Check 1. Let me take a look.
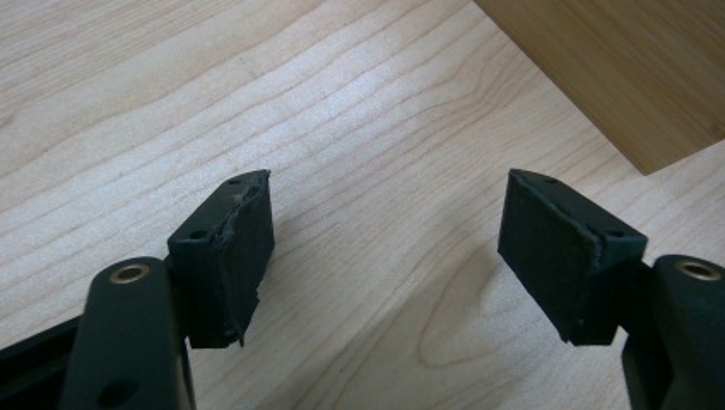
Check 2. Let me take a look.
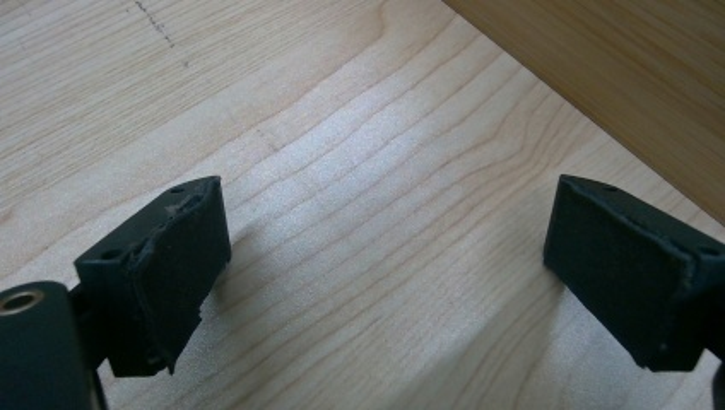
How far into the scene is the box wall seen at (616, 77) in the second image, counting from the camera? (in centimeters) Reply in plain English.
The depth is 10.2 cm.

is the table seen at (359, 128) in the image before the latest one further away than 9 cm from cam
Yes.

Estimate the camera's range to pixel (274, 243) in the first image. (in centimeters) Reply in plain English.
Looks like 10.5 cm.

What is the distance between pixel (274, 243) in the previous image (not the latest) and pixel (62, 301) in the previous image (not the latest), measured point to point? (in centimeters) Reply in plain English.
I get 5.7 cm.

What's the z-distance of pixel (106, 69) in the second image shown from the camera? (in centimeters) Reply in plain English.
Close to 12.2 cm.

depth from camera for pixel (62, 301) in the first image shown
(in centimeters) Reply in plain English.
Depth: 9.7 cm.

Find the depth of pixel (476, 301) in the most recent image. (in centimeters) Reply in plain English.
9.3 cm or so.

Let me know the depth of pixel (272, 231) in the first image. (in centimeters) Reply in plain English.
I'd say 9.9 cm.

